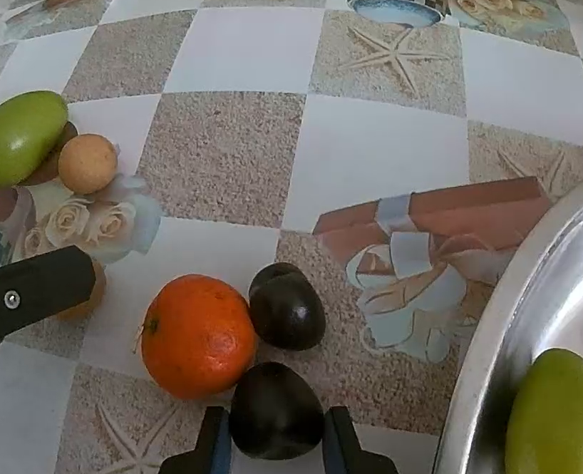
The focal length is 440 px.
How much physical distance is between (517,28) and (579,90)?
0.046 meters

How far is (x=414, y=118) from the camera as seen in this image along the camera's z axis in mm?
166

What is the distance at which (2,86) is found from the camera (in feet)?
0.711

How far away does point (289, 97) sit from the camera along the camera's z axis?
176mm

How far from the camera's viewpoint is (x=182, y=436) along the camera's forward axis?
12.8cm

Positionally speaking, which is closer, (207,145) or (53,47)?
(207,145)

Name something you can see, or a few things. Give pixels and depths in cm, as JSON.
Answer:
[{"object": "dark purple plum", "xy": [276, 411], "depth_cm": 10.9}, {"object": "green mango", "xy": [566, 438], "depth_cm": 8.7}, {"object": "round orange tangerine", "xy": [197, 335], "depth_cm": 11.1}]

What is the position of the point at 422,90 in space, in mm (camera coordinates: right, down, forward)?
(55, -63, 171)

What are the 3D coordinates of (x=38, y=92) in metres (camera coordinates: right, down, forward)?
(-0.117, -0.073, 0.175)

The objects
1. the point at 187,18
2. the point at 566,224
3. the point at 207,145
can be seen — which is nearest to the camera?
the point at 566,224

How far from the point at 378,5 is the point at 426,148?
92mm

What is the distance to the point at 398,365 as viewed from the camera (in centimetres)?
13.0

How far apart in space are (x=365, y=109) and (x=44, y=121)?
13.9 cm

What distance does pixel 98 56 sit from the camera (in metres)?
0.208

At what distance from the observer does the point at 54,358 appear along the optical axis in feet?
0.473

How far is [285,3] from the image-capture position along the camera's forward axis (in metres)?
0.203

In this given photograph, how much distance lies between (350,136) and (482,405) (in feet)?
0.357

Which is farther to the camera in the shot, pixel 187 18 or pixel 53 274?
pixel 187 18
